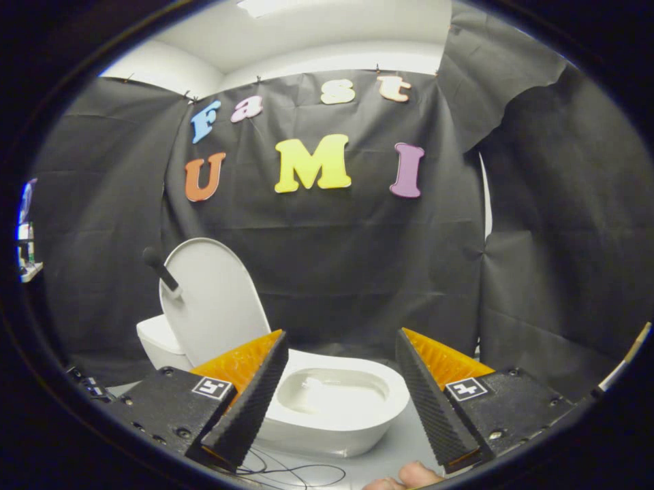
distance the small white ceramic toilet at (327, 401) and pixel (267, 141)
Roughly is fine.

127 centimetres.

